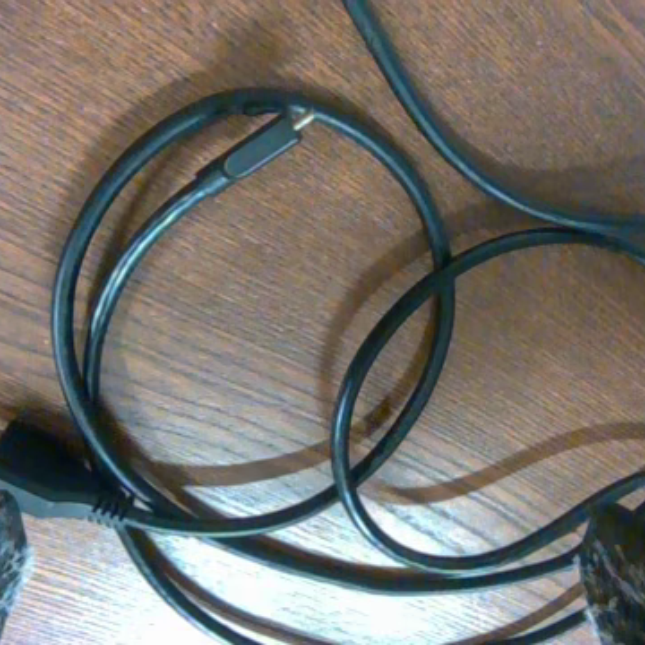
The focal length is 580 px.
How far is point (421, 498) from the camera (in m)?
0.211
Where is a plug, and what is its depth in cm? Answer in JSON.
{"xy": [24, 463], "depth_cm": 15.8}
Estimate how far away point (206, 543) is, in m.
0.196
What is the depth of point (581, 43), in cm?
17.1
